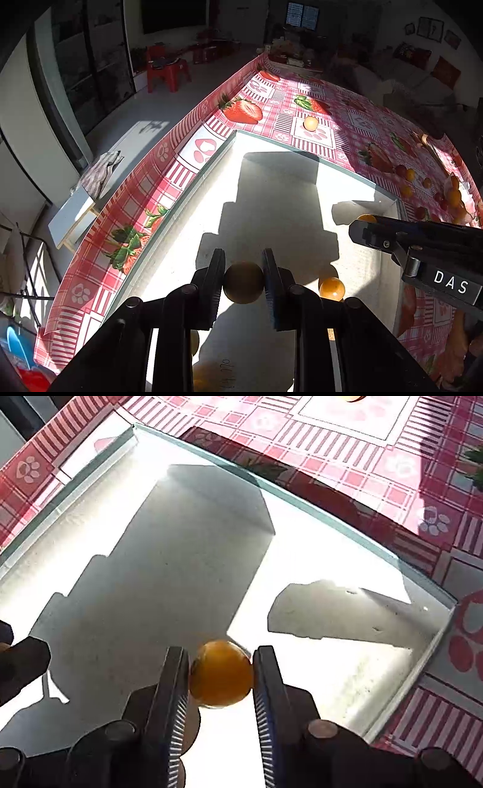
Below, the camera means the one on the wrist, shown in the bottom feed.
The range from the camera to the yellow-orange cherry tomato at (222, 674) is 11.5 cm.
Of point (252, 637) and point (411, 454), the one with the larger depth is point (411, 454).
The camera's distance to point (191, 442) comes out to 24.6 cm.
Measured from the camera, point (470, 711) is 13.8 cm away.
